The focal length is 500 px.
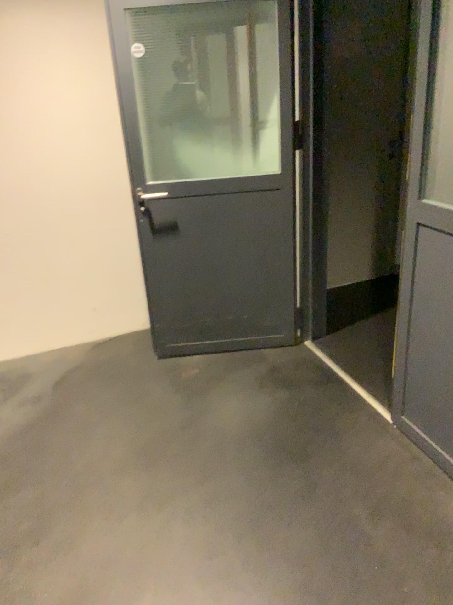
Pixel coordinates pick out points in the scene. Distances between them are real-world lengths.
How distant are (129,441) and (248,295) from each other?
1056mm

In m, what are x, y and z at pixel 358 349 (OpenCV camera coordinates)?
(0.79, 0.32, 2.99)

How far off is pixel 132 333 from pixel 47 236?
2.82 feet

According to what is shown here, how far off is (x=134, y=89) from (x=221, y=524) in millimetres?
2006

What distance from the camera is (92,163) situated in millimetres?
2982

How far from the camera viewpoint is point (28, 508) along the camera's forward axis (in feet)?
6.64

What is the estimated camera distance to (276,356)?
300 centimetres

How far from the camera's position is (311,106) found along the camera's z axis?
2633 mm

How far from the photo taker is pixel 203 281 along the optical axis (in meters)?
2.87

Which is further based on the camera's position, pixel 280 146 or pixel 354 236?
pixel 354 236

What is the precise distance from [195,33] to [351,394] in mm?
1927

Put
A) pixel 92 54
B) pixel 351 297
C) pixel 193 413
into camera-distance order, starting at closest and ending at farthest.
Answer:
pixel 193 413 < pixel 92 54 < pixel 351 297

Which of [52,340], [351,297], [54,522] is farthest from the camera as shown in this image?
[351,297]

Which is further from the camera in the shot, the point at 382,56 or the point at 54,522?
the point at 382,56

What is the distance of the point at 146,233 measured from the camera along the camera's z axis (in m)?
2.74

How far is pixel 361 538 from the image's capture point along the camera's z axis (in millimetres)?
1767

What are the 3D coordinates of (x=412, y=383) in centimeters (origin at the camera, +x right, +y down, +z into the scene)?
(78, 36, 209)

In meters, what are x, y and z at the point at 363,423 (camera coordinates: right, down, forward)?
(0.64, 0.59, 2.36)

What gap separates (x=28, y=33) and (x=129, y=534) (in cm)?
249

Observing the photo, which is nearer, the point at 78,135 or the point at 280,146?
the point at 280,146

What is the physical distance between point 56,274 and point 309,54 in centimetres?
192

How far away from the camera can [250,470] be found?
212cm

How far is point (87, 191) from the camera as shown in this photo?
3.03 meters
